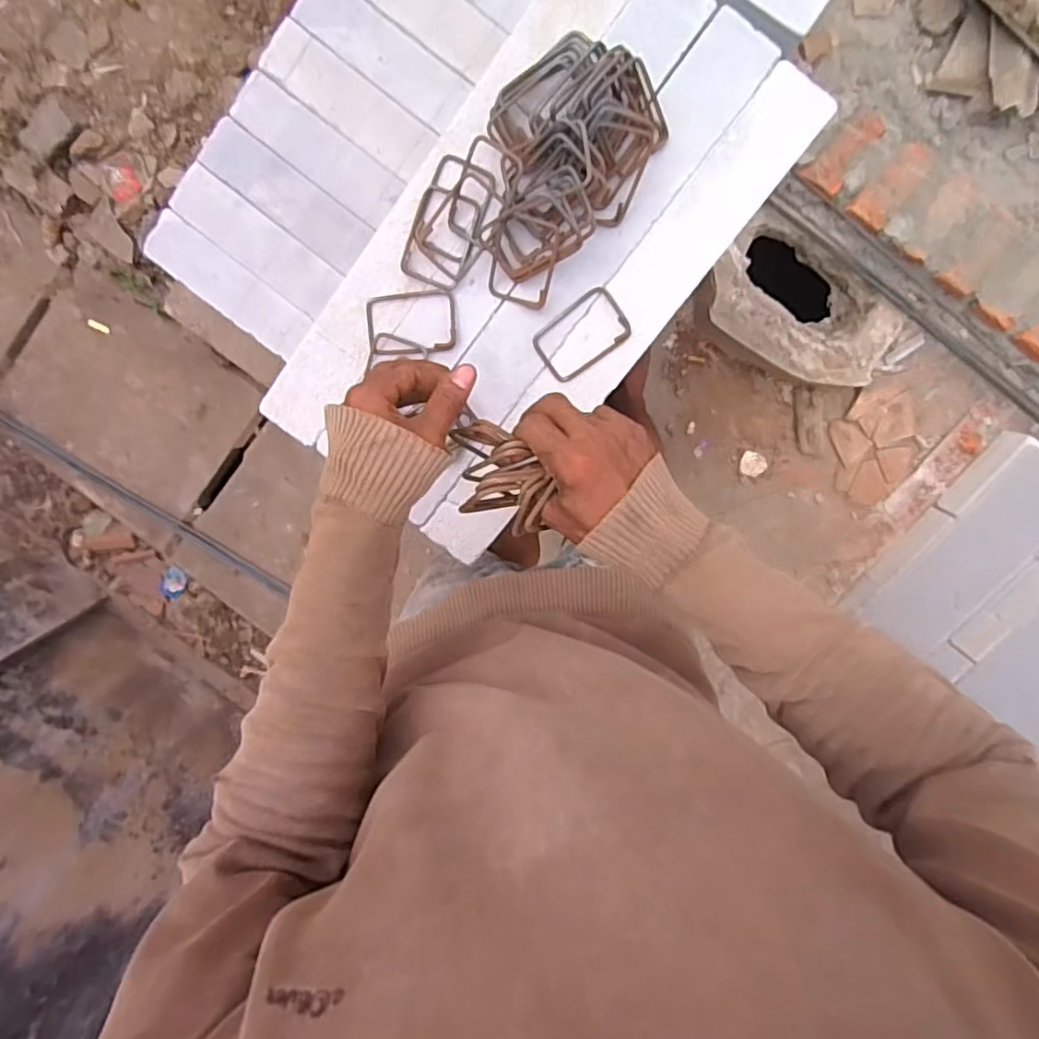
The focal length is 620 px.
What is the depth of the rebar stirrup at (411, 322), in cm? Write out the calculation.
Edges: (366, 322), (457, 322)
Physical size ≈ 9.7 cm
Size in the image = 457 − 366 = 91 px
Distance = focal length × physical size ÷ size in the image = 620 × 9.7 ÷ 91 = 66.1 cm
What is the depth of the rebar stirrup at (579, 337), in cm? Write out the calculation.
Edges: (542, 364), (620, 307)
Physical size ≈ 10.2 cm
Size in the image = √((620 − 542)² + (364 − 307)²) = 97 px
Distance = focal length × physical size ÷ size in the image = 620 × 10.2 ÷ 97 = 65.2 cm
